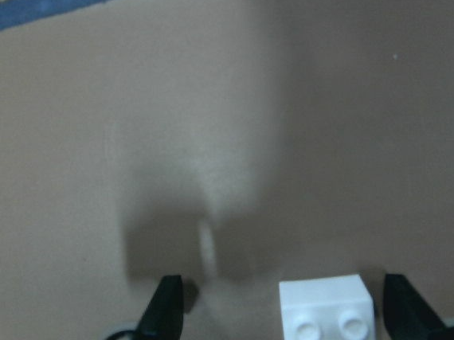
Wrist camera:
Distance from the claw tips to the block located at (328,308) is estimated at 0.031 m.
